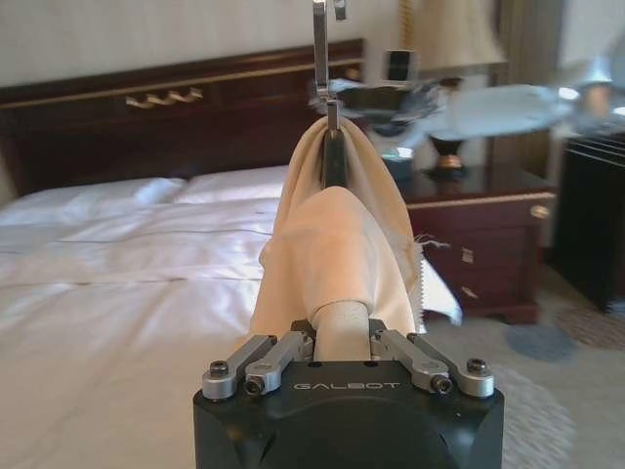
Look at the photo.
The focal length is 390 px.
Query: i need the depth for the nightstand at (479, 244)
Answer in feet.
Result: 4.9 ft
Query: I'd like the distance from the camera to pixel (487, 152). Answer in feet.
Result: 6.2 ft
Query: Estimate the camera's range to pixel (77, 134). Answer in feet.
Result: 6.4 ft
Query: how far away is pixel (150, 84) from the camera in this shot
Answer in feet.
Result: 6.0 ft
Query: distance between the nightstand at (479, 244) and pixel (77, 134)? Answer in feet.
Result: 6.5 ft
Query: Estimate the distance from the camera to pixel (226, 303). Answer in feet.
Result: 2.8 ft
Query: Let me know the depth of pixel (95, 19). Answer in feet.
Result: 5.9 ft
